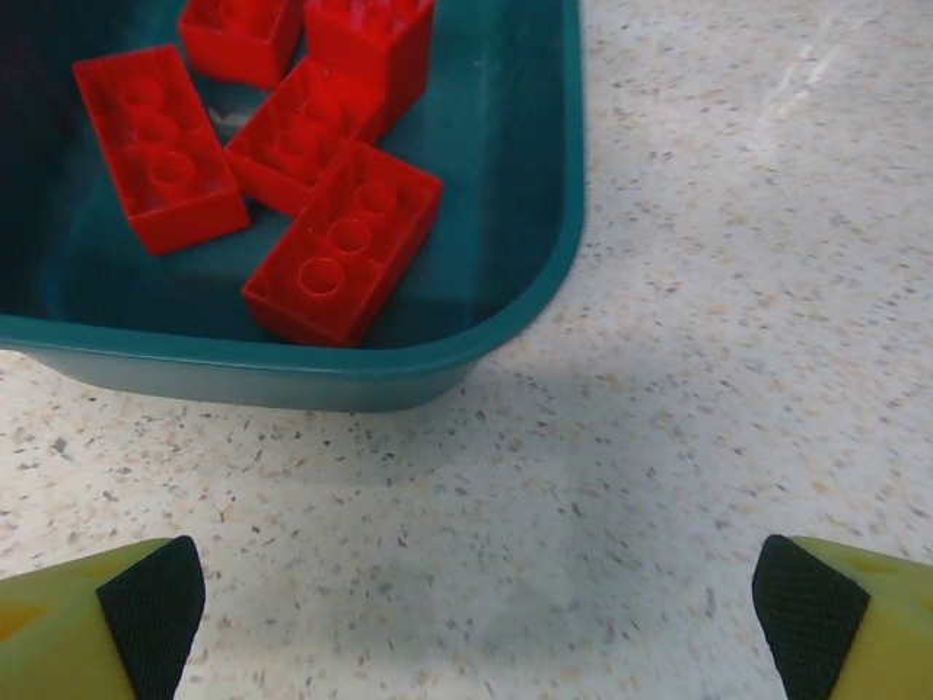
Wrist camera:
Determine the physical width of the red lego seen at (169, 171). Best guess: 3.1cm.
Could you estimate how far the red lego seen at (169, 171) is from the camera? It's roughly 17.2cm from the lens.
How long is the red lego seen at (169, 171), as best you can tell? It measures roughly 6.5cm.
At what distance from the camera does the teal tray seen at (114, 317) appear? 17.0cm or so.
